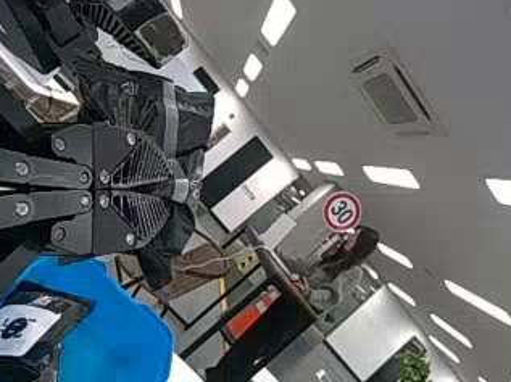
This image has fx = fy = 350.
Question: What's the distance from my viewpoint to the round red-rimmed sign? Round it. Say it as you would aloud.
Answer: thirteen feet

